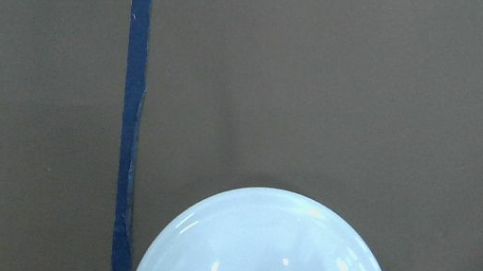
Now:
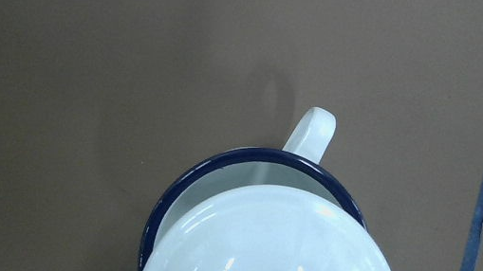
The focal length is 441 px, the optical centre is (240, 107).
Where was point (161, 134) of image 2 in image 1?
out of view
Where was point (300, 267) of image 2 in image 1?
moved
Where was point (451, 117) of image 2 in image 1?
out of view
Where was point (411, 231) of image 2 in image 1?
out of view
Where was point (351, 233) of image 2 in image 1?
moved
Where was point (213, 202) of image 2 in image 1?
moved
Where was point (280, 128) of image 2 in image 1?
out of view
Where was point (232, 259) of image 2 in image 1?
moved
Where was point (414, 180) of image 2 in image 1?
out of view
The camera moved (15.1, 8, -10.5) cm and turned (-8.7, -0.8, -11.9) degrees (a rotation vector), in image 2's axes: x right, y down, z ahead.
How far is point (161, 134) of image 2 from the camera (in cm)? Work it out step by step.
In image 1: out of view, so can't triangulate
Estimated depth ~ 30.4 cm
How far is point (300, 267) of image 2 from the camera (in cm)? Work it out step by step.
In image 1: it moved, so can't triangulate
Estimated depth ~ 15.9 cm
